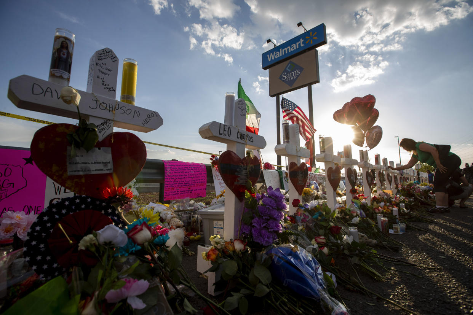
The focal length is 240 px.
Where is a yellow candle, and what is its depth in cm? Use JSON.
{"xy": [129, 81], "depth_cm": 93.8}
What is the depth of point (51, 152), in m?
0.711
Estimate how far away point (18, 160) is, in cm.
120.6
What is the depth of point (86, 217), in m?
0.683
